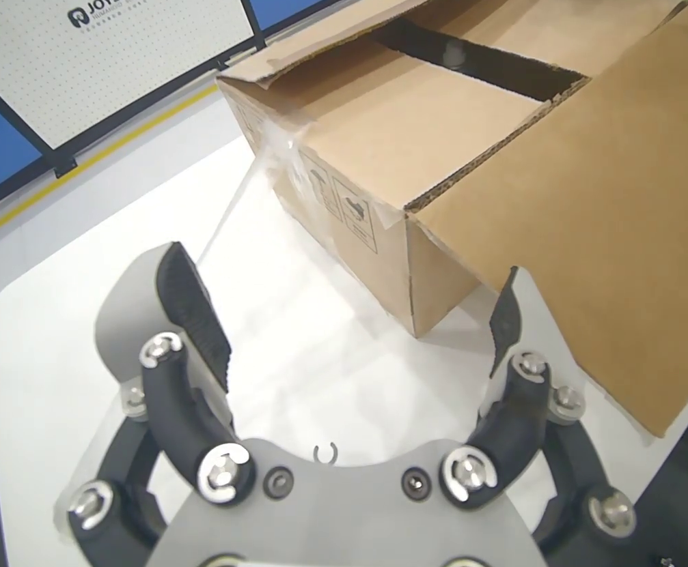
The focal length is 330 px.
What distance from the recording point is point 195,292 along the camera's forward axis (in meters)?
0.10

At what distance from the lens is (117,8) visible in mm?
1565

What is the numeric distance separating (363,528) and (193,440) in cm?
3.6

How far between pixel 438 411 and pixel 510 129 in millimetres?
204

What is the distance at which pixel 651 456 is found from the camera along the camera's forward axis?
0.21 m

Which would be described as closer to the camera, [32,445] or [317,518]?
[317,518]

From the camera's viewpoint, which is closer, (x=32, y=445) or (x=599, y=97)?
(x=599, y=97)

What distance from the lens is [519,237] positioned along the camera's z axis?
0.14 m

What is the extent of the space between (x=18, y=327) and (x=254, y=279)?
0.31 m

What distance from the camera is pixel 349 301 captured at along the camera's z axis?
32.0 centimetres

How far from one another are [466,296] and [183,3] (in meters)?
2.46

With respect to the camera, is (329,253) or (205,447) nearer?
(205,447)

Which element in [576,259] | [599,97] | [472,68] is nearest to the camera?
[576,259]

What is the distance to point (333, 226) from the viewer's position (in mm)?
261

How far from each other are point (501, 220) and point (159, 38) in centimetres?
247.8

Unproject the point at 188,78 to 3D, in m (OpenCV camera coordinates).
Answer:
(-1.033, -1.359, 2.014)

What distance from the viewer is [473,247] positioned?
0.14 meters

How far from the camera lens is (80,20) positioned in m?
1.50

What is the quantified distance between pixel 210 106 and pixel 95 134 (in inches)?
28.24

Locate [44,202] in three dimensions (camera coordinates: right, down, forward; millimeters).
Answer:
(-1684, -449, 1736)

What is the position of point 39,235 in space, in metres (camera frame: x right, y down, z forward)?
(-1.564, -0.243, 1.601)

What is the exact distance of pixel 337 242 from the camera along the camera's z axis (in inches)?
11.14

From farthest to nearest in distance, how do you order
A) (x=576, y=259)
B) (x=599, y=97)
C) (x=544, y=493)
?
(x=544, y=493)
(x=599, y=97)
(x=576, y=259)
